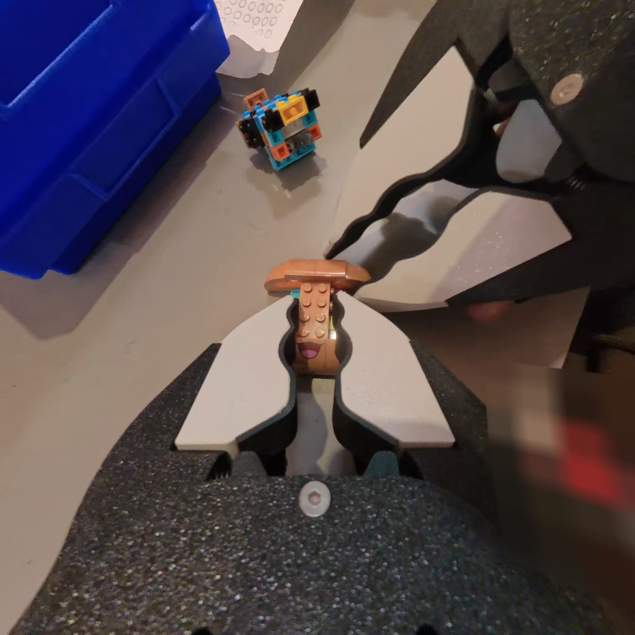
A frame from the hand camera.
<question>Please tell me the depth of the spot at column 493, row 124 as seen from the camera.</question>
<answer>10.0 centimeters.</answer>
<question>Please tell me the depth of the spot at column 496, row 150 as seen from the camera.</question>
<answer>10.8 centimeters.</answer>
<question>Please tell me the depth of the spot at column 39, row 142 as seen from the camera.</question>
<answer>13.1 centimeters.</answer>
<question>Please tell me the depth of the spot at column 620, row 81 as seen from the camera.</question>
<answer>6.1 centimeters.</answer>
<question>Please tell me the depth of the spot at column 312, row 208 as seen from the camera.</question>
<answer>17.7 centimeters.</answer>
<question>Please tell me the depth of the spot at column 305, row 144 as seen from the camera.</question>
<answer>16.7 centimeters.</answer>
